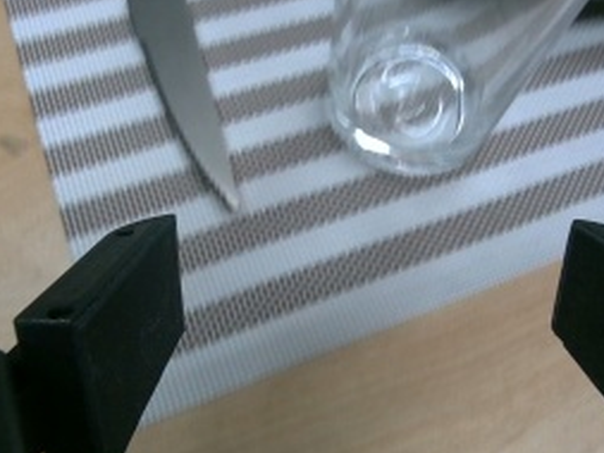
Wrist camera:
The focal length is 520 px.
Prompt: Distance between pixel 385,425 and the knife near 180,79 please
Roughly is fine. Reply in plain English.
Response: ~130 millimeters

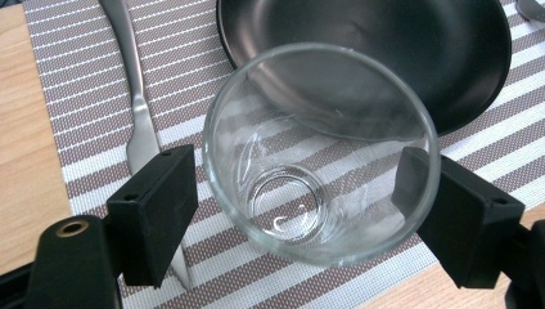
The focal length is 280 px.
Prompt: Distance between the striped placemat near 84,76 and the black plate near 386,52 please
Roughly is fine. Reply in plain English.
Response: ~224 millimeters

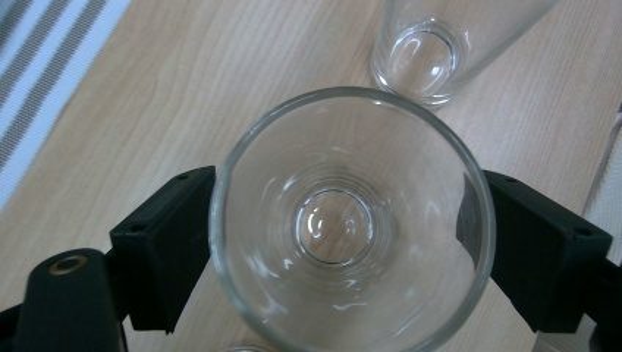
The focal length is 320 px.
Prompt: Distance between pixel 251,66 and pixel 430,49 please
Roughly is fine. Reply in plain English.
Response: ~107 millimeters

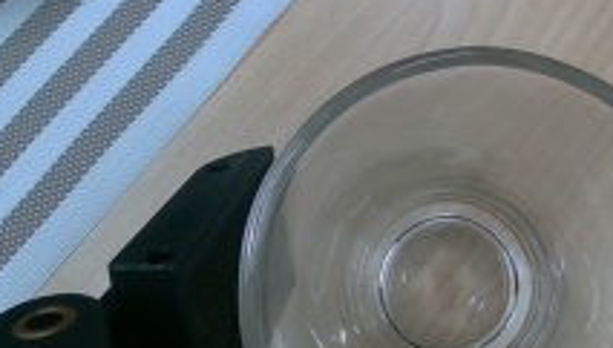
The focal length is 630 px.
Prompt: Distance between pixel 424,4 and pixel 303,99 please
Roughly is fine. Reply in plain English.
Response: ~53 millimeters

